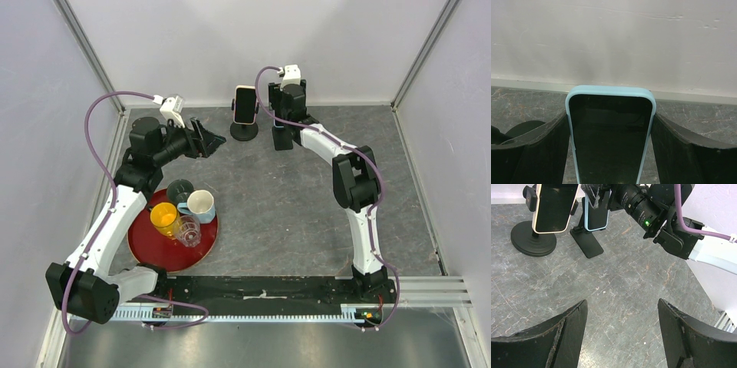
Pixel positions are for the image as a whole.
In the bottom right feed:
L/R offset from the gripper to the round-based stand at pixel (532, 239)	0.25 m to the left.
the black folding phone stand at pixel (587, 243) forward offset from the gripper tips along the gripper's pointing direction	0.36 m.
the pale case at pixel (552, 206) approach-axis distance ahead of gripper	0.23 m.
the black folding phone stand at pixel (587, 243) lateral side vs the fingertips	Left.
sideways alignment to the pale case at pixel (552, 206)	0.14 m to the left.
